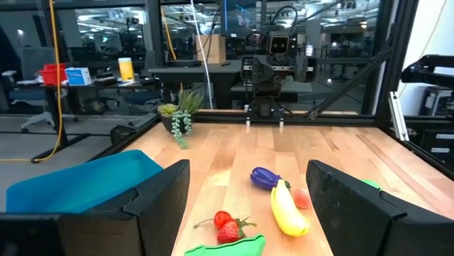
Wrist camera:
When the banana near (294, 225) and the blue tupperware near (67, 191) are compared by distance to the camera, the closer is the banana.
